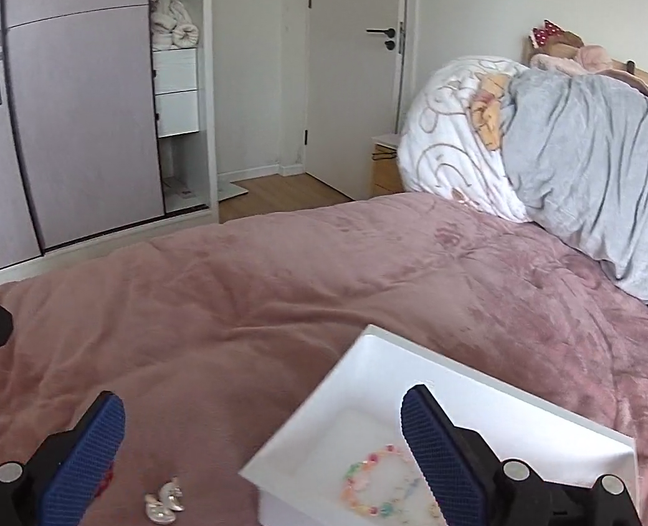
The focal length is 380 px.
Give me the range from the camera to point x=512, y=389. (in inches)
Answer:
11.1 in
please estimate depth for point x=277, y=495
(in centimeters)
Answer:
18.2 cm
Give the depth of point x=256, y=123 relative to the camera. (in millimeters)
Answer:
2340 mm
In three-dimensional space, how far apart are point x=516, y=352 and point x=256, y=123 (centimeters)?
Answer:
224.3 cm
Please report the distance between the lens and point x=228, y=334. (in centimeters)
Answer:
40.8 cm
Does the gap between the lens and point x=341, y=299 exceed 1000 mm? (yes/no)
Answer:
no
